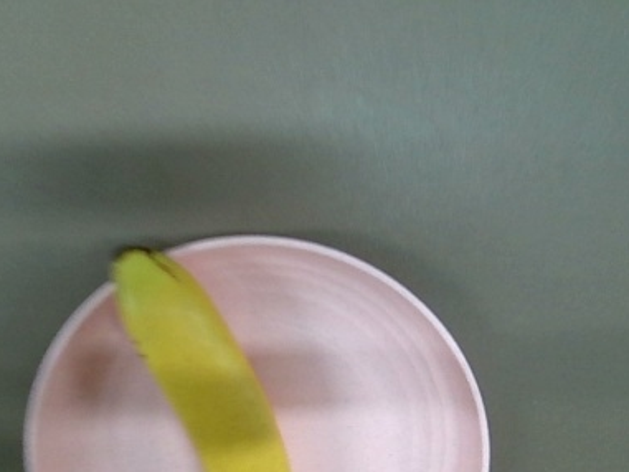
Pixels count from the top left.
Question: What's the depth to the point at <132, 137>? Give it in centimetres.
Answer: about 26.9 centimeters

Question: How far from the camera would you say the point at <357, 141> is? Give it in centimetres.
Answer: about 27.4 centimeters

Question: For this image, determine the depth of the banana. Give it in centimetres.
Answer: about 24.5 centimeters

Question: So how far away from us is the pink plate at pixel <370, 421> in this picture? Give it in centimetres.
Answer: about 28.1 centimeters

